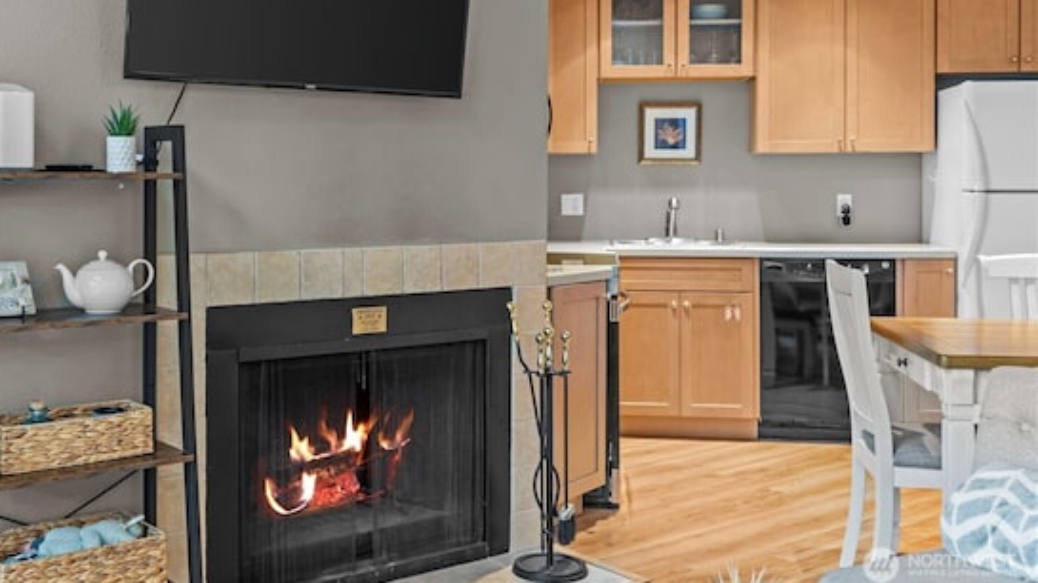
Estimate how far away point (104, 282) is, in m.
2.844
